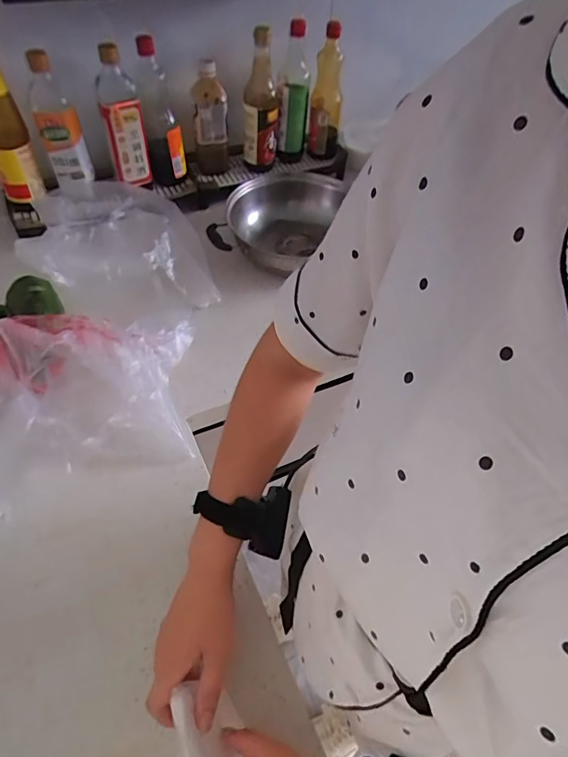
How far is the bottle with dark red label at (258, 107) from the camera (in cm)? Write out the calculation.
Edges: (261, 24), (260, 172)
Actual size ≈ 26.9 cm
Size in the image = √((261 − 260)² + (172 − 24)²) = 148 px
Focal length ≈ 460 px
Depth = focal length × actual size / size in the image = 460 × 26.9 / 148 = 83.6 cm
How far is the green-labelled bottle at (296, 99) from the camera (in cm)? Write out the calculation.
Edges: (298, 17), (288, 162)
Actual size ≈ 27.3 cm
Size in the image = √((298 − 288)² + (162 − 17)²) = 145 px
Depth = focal length × actual size / size in the image = 460 × 27.3 / 145 = 86.6 cm
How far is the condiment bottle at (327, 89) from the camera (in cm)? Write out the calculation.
Edges: (331, 19), (323, 158)
Actual size ≈ 27.1 cm
Size in the image = √((331 − 323)² + (158 − 19)²) = 139 px
Depth = focal length × actual size / size in the image = 460 × 27.1 / 139 = 89.7 cm
